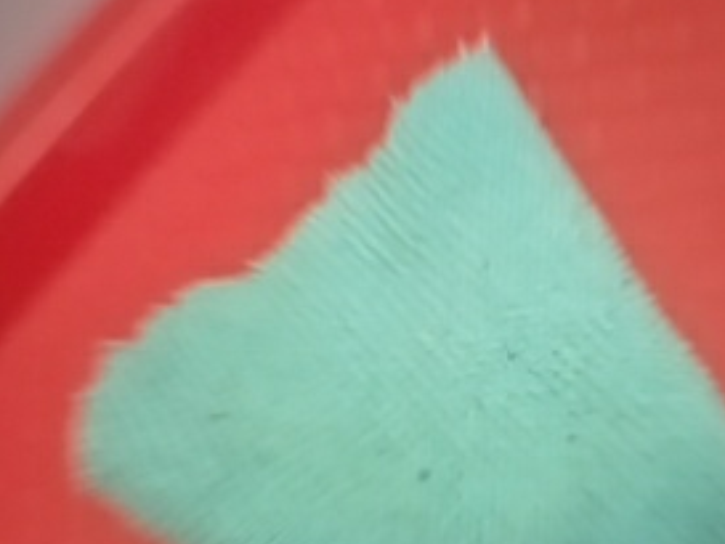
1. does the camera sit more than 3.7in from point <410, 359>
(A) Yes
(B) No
A
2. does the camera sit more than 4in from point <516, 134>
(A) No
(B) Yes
B
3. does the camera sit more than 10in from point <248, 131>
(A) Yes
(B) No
B
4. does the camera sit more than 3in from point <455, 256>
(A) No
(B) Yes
B
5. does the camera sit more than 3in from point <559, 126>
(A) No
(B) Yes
B
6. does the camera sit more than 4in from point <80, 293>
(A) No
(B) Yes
B
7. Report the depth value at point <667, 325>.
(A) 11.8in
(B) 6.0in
B
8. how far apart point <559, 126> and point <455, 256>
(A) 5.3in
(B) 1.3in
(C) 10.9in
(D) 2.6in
B
